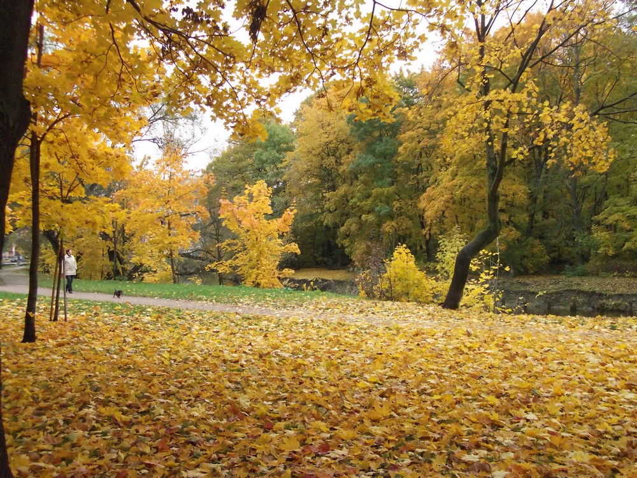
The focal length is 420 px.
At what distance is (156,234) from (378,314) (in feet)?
37.1

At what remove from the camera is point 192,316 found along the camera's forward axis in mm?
8391

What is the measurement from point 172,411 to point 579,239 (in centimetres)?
2236

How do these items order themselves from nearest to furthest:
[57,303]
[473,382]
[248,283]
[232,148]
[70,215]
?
[473,382] < [70,215] < [57,303] < [248,283] < [232,148]

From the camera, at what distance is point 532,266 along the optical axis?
2283 centimetres

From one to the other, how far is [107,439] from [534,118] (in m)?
8.95

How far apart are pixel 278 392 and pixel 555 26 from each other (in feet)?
25.9

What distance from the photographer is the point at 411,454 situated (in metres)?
2.68

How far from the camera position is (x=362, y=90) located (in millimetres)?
4414

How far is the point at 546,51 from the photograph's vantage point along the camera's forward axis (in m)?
9.55

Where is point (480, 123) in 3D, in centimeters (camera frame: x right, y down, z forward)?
(403, -286, 1043)

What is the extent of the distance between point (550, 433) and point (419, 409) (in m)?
0.94

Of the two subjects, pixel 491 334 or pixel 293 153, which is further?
pixel 293 153

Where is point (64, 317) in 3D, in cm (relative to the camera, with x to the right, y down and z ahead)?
(-474, 146, 781)

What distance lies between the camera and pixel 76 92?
4.81 m

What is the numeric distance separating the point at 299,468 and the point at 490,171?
8.91 meters

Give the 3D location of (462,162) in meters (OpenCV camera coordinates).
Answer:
(6.87, -3.67, 20.06)

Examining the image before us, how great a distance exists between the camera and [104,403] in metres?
3.56

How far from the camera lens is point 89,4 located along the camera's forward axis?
3283mm

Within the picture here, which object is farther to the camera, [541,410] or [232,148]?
[232,148]

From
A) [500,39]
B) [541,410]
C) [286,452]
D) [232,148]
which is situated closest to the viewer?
[286,452]

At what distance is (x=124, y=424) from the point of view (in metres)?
3.15
